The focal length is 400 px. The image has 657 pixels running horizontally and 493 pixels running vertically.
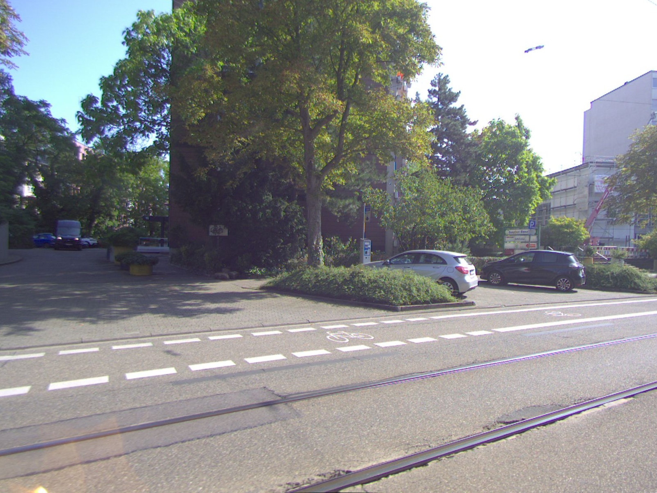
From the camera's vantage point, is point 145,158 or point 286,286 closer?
point 286,286

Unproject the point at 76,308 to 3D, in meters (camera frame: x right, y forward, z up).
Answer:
(-5.40, 8.80, -1.28)

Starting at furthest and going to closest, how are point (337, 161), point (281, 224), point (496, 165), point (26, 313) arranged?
point (496, 165) > point (281, 224) > point (337, 161) > point (26, 313)

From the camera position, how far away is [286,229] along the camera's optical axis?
16822 millimetres

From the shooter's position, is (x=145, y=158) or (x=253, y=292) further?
(x=145, y=158)

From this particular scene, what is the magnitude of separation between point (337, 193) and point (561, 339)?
15600 mm

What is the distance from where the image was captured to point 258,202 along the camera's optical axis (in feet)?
52.1

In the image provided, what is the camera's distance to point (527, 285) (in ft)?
54.1

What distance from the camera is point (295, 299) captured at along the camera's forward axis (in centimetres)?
1095

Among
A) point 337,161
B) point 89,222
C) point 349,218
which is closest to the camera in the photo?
point 337,161

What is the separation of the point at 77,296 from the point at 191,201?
6.06m

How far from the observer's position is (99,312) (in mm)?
8398

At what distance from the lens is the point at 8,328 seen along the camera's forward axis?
6.96 m

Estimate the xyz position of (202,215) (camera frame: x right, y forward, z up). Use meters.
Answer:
(-4.78, 15.49, 1.12)

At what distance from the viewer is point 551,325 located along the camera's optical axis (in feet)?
26.6

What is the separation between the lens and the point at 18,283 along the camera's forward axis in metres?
12.6

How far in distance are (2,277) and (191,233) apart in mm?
9790

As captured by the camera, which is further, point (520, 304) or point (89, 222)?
point (89, 222)

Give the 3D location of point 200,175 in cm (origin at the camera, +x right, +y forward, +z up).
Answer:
(-472, 1507, 252)

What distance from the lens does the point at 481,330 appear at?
7475 millimetres

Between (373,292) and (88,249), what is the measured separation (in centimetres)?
2822

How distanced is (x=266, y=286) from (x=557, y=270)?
37.8 ft

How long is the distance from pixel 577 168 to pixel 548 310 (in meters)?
46.7
